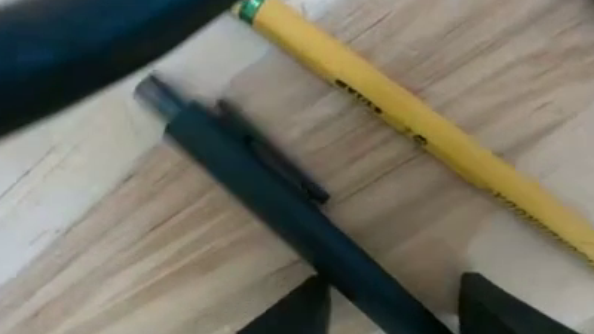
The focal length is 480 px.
- Taking horizontal pixel position as a number rising toward the right, does the black pen near x=275, y=198 score higher than the yellow pencil near x=468, y=168?
= no
- If the gripper were directly over the yellow pencil near x=468, y=168 but should be over the black pen near x=275, y=198, which way should it shift to correct the error, left or right?
= left
